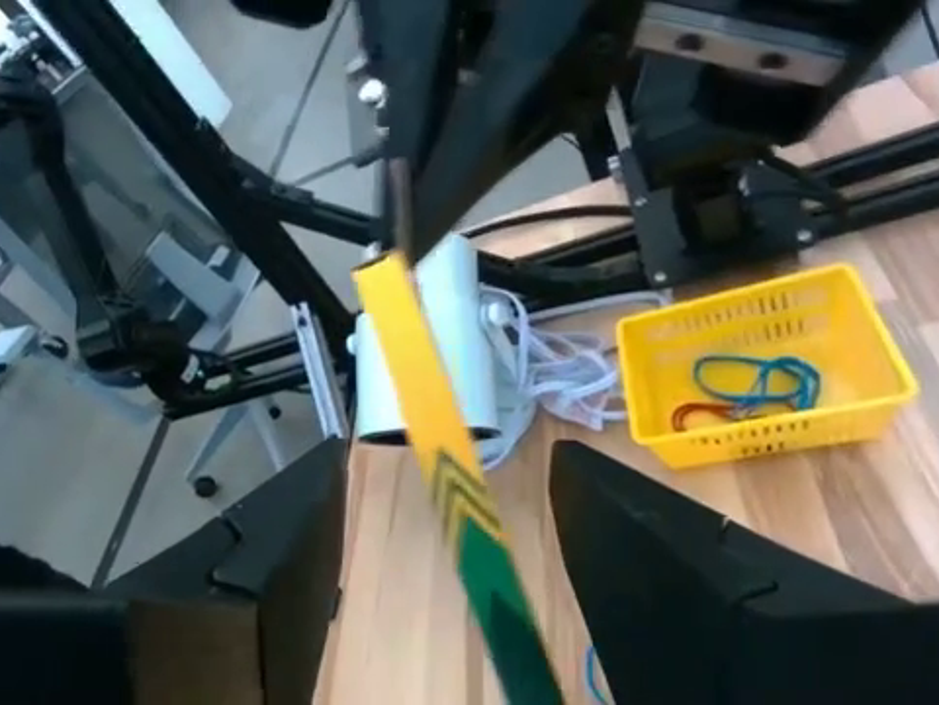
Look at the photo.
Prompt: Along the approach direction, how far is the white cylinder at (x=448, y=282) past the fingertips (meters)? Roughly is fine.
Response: 0.36

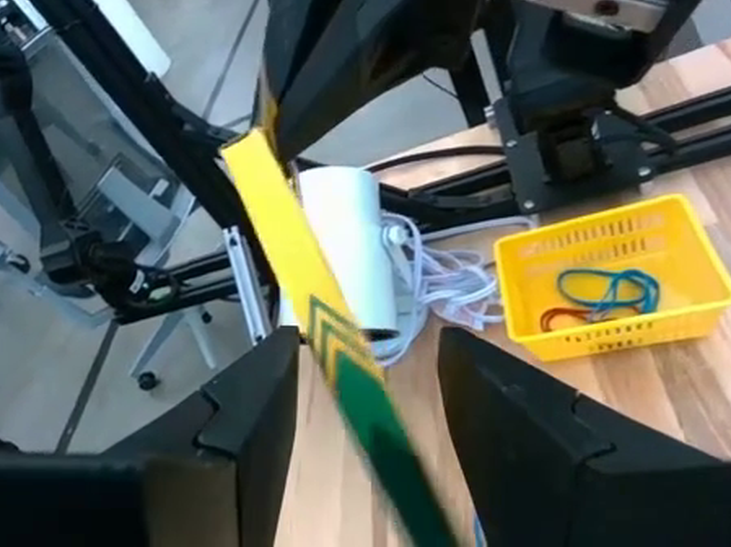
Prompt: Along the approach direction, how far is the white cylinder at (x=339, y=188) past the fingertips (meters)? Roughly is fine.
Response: 0.37

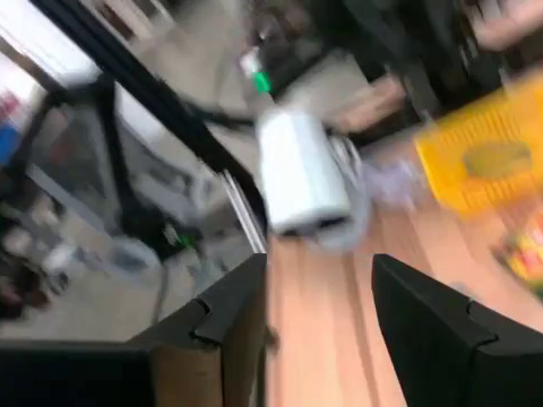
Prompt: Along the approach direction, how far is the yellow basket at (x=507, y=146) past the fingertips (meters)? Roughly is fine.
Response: 0.35

